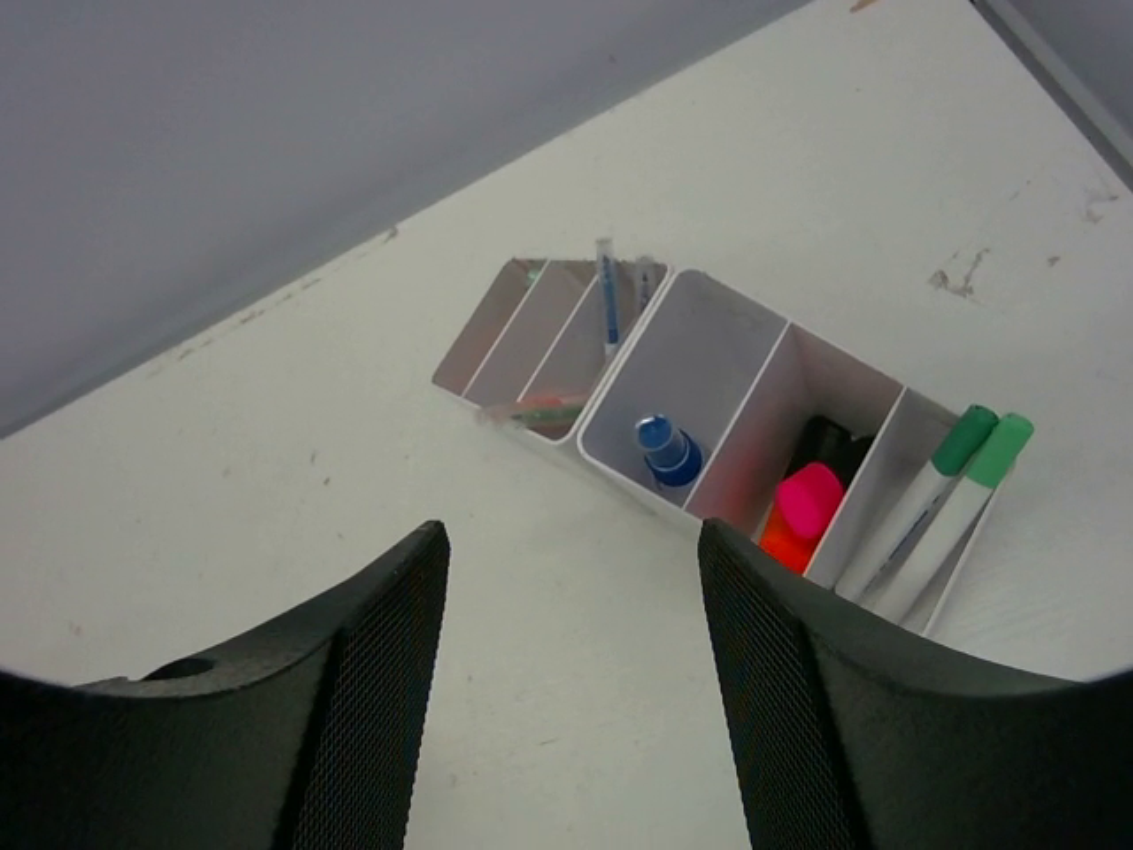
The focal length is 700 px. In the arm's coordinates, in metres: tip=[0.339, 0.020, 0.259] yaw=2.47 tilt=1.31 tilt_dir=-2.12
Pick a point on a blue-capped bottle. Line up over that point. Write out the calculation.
Blue-capped bottle: at (675, 459)
Spot straight below the gripper: (776, 647)
Error right in the picture ~ -0.014 m
Error up in the picture ~ 0.064 m
Picture right, in the arm's axes = (cos(yaw), sin(yaw)) = (cos(2.47), sin(2.47)) = (-0.783, 0.622)
Picture up, in the arm's axes = (-sin(yaw), cos(yaw)) = (-0.622, -0.783)
Move = error right * picture right + error up * picture up = -0.014 * (-0.783, 0.622) + 0.064 * (-0.622, -0.783) = (-0.029, -0.059) m
Target = tip + move = (0.339, 0.020) + (-0.029, -0.059) = (0.310, -0.039) m
Distance to move = sqrt((-0.029)**2 + (-0.059)**2) = 0.066 m
Lined up already (within 0.02 m)? 0.066 >= 0.02, so no
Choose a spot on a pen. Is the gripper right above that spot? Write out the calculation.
Pen: at (974, 425)
Spot straight below the gripper: (776, 647)
Error right in the picture ~ 0.101 m
Error up in the picture ~ 0.072 m
Picture right, in the arm's axes = (cos(yaw), sin(yaw)) = (cos(2.47), sin(2.47)) = (-0.783, 0.622)
Picture up, in the arm's axes = (-sin(yaw), cos(yaw)) = (-0.622, -0.783)
Move = error right * picture right + error up * picture up = 0.101 * (-0.783, 0.622) + 0.072 * (-0.622, -0.783) = (-0.124, 0.006) m
Target = tip + move = (0.339, 0.020) + (-0.124, 0.006) = (0.215, 0.026) m
Distance to move = sqrt((-0.124)**2 + 0.006**2) = 0.124 m
Lined up (within 0.02 m)? 0.124 >= 0.02, so no
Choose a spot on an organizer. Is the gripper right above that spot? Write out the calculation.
Organizer: at (710, 358)
Spot straight below the gripper: (776, 647)
Error right in the picture ~ 0.000 m
Error up in the picture ~ 0.120 m
Picture right, in the arm's axes = (cos(yaw), sin(yaw)) = (cos(2.47), sin(2.47)) = (-0.783, 0.622)
Picture up, in the arm's axes = (-sin(yaw), cos(yaw)) = (-0.622, -0.783)
Move = error right * picture right + error up * picture up = 0.000 * (-0.783, 0.622) + 0.120 * (-0.622, -0.783) = (-0.075, -0.094) m
Target = tip + move = (0.339, 0.020) + (-0.075, -0.094) = (0.264, -0.074) m
Distance to move = sqrt((-0.075)**2 + (-0.094)**2) = 0.120 m
Lined up (within 0.02 m)? 0.120 >= 0.02, so no
